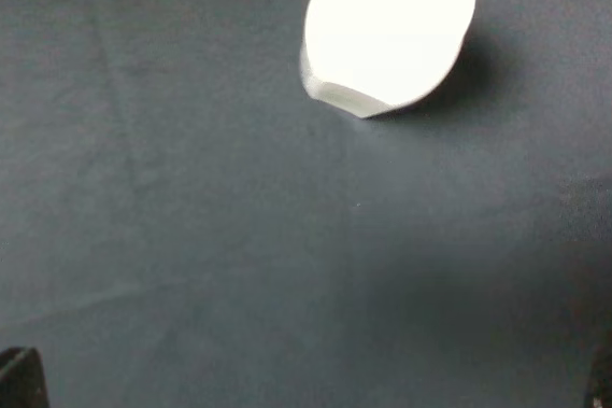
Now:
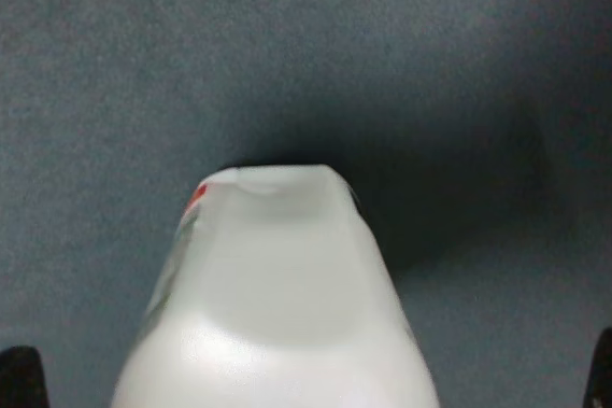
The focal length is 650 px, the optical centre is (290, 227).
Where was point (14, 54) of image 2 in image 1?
out of view
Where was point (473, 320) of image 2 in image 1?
[439, 159]
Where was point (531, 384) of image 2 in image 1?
[464, 217]
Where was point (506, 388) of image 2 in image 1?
[448, 214]
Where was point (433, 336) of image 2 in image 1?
[412, 162]
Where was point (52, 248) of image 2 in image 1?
[202, 27]
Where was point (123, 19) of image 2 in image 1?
out of view
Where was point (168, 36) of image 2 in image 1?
out of view
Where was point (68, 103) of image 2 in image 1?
out of view
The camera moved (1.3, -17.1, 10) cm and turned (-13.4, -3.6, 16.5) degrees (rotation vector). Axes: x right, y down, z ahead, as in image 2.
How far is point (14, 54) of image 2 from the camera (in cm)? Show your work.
Same point in image 1: out of view, so can't triangulate
Depth ≈ 19.1 cm
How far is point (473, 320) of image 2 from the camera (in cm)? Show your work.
Same point in image 1: (439, 159)
Lens distortion: small
Without the rotation = (439, 159) rotated by (13.4, 3.6, -16.5) degrees = (442, -52)
Shift in y = -52 − 320 = -372 px
Pixels from centre = -52 − 227 = -279 px
Depth = (focal length × move down − pixels from centre × move ahead) ÷ shift = (650 × (-17.1) − (-279) × 10) ÷ (-372) = (-11115 − (-2790)) ÷ (-372) = -8325 ÷ (-372) = 22.4 cm
